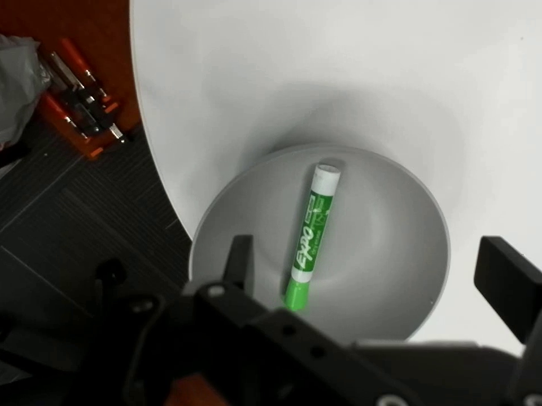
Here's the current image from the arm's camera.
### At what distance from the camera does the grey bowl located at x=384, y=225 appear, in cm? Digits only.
31.3

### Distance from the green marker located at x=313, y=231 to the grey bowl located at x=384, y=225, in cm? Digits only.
5.8

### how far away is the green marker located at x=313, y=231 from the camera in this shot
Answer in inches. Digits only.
11.8

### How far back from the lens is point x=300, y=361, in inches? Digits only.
3.2

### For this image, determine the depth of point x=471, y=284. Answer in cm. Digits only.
35.7

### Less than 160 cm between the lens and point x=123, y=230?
Yes

